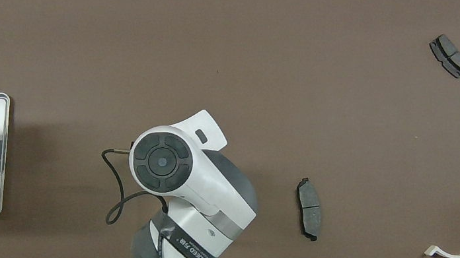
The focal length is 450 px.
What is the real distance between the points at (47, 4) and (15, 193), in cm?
38.7
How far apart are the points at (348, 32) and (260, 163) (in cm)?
32.6
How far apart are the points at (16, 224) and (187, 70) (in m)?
0.441
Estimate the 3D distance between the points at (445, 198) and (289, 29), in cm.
45.2
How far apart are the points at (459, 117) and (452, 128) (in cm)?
2.7
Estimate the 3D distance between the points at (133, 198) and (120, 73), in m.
0.249
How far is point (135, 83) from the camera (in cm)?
89.9
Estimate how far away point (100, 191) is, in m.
0.866
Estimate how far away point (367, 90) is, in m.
0.898
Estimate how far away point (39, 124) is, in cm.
88.5
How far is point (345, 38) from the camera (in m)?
0.921
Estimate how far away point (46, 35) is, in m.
0.907
